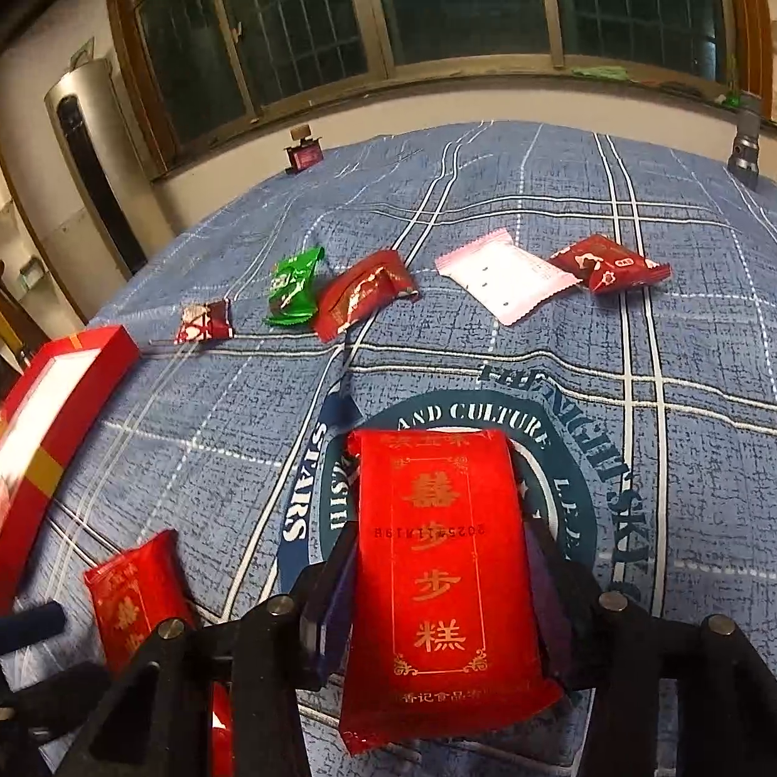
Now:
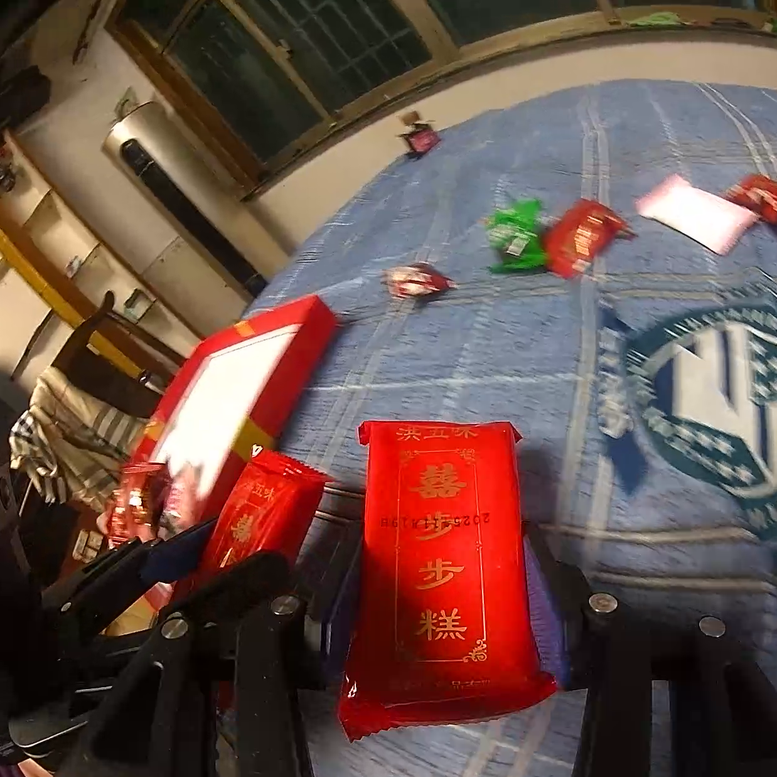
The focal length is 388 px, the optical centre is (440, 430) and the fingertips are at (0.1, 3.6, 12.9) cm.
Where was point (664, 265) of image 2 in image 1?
[437, 338]
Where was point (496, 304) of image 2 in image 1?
[255, 364]
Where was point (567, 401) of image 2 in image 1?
[263, 494]
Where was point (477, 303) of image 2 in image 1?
[243, 359]
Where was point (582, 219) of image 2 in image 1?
[364, 276]
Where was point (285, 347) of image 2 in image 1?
[80, 377]
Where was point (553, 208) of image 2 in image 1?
[355, 256]
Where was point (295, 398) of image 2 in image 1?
[86, 430]
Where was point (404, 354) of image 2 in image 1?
[169, 404]
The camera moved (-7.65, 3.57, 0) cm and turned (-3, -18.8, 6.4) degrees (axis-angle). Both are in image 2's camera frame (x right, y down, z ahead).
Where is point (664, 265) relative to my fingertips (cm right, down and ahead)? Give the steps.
Match in image 1: (437, 338)
Lens distortion: too large to triangulate
Depth ≈ 18.1 cm
Right of the camera ≈ 13.0 cm
Down from the camera ≈ -9.5 cm
From the fingertips = (right, down, depth) − fingertips = (13.0, -9.5, 18.1) − (0.1, 3.6, 12.9) = (12.9, -13.1, 5.2) cm
Would closing now pinch that exact spot? no
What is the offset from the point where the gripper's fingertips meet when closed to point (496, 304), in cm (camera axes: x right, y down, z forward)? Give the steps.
Match in image 1: (255, 364)
Lens distortion: too large to triangulate
Depth ≈ 22.9 cm
Right of the camera ≈ 3.5 cm
Down from the camera ≈ -7.8 cm
From the fingertips = (right, down, depth) − fingertips = (3.5, -7.8, 22.9) − (0.1, 3.6, 12.9) = (3.4, -11.4, 10.0) cm
Would closing now pinch that exact spot? no
